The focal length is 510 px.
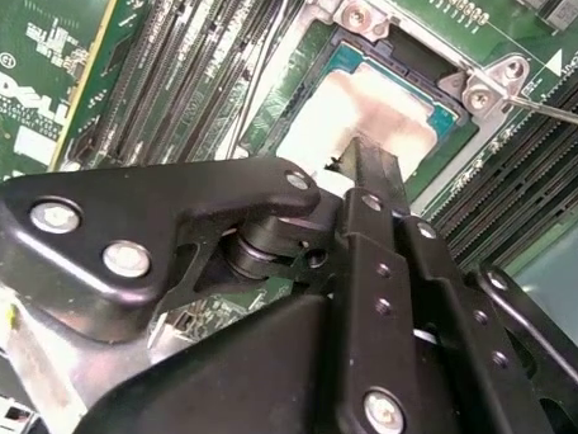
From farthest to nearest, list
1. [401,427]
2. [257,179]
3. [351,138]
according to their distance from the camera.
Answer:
[351,138], [257,179], [401,427]

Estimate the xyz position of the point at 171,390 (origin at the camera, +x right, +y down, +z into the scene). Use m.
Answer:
(-0.013, 0.020, 0.060)

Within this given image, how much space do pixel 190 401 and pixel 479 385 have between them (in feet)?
0.14

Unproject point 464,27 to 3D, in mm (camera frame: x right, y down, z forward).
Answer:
(53, -57, 146)

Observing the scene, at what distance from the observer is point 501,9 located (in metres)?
0.14

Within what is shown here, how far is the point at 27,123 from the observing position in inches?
7.23

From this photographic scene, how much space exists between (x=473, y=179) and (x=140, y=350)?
5.48 inches

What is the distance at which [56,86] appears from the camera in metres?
0.17

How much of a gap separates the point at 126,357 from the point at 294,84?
11.2 centimetres

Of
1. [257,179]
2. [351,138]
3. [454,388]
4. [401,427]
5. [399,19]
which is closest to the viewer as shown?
[401,427]

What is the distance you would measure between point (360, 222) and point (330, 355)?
0.04 m

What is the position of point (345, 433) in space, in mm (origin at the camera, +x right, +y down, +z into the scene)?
(7, 25, 58)

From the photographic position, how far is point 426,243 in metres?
0.12

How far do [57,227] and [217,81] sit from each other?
0.343 feet

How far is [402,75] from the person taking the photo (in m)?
0.15

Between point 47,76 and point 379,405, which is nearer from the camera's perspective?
point 379,405

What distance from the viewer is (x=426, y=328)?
0.10m

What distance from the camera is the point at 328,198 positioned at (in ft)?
0.41

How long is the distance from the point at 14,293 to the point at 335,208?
2.80 inches

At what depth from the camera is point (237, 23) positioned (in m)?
0.15

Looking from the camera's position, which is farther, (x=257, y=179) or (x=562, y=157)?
(x=562, y=157)

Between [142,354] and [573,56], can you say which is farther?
[573,56]

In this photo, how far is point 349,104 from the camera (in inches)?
6.14
